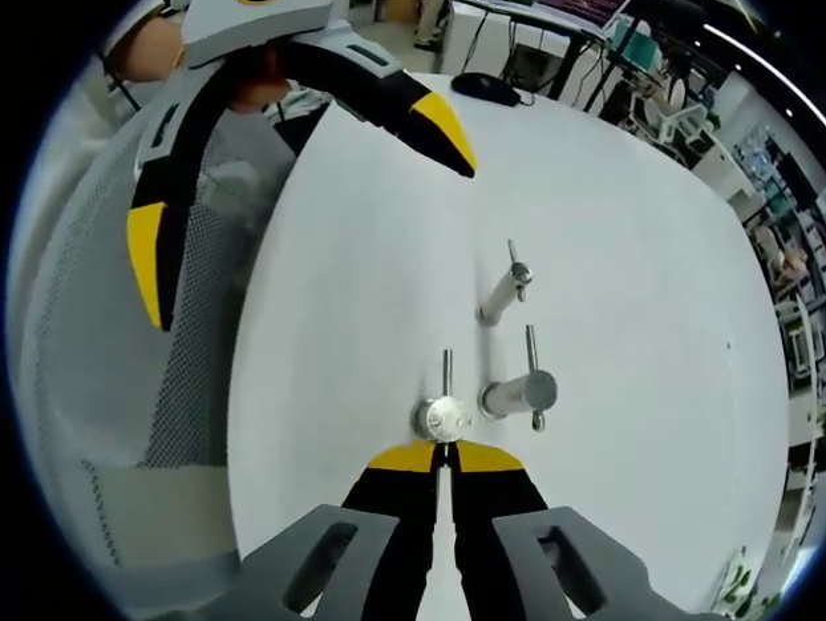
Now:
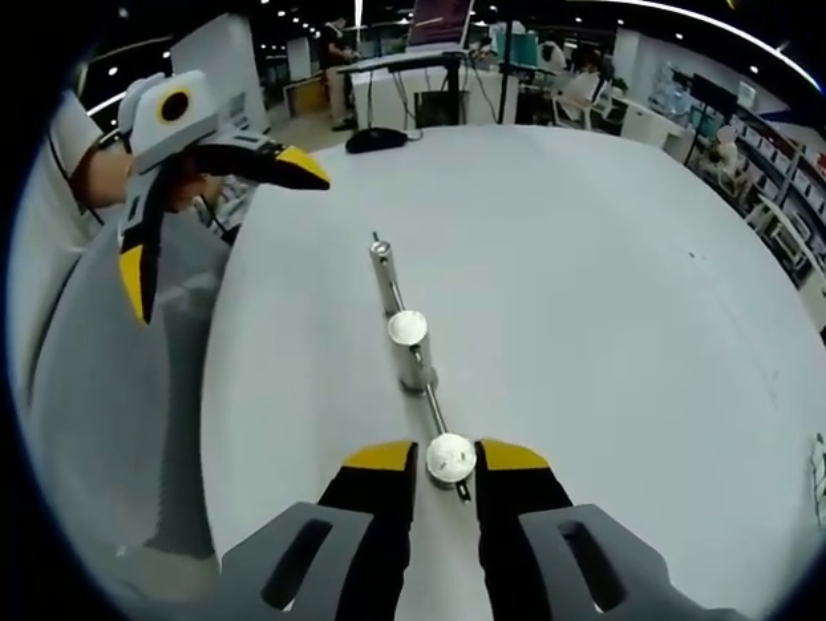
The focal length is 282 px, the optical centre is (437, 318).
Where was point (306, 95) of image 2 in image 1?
[397, 5]
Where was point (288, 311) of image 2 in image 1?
[363, 267]
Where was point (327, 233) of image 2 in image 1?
[420, 182]
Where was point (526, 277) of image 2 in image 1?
[602, 317]
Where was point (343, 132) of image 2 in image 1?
[424, 52]
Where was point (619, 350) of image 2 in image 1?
[644, 414]
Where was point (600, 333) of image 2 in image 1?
[638, 394]
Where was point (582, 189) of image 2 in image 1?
[665, 235]
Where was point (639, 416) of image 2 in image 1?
[635, 475]
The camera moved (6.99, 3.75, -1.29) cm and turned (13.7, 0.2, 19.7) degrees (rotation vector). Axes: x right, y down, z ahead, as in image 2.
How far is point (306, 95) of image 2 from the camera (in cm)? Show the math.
Match in image 1: (397, 5)
Lens distortion: too large to triangulate
Depth by eye ≈ 321.1 cm
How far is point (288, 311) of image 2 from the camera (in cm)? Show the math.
Match in image 1: (363, 267)
Lens distortion: too large to triangulate
Depth by eye ≈ 21.8 cm
